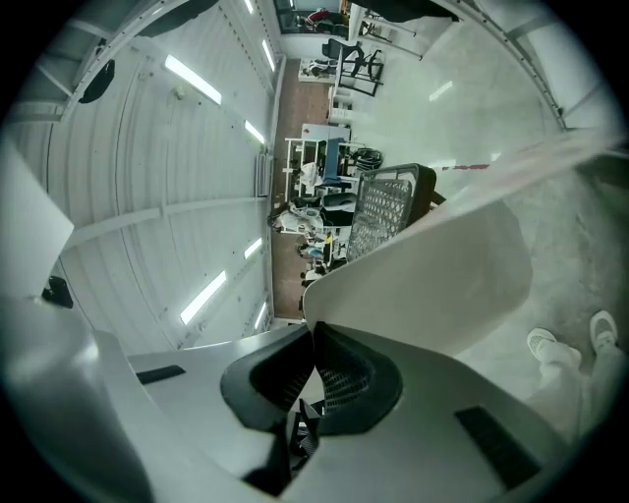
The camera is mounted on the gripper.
Comparing how far pixel <214, 145> and pixel <218, 245> are from the camera, the farther is pixel <218, 245>.
From where the picture was taken, pixel <217, 163> is about 2.68 metres away.
The direct distance between pixel <214, 145> and pixel <217, 163> works out to 0.40 metres.
Pixel <194, 183> sits 2.06 metres from the camera.
In the comparison between pixel <215, 257> and pixel <208, 146>, the closer to the camera is pixel <208, 146>.
The picture puts pixel <236, 164> at a depth of 3.44 metres.
Pixel <215, 257> lies at a distance from pixel <218, 245> of about 0.32 metres.
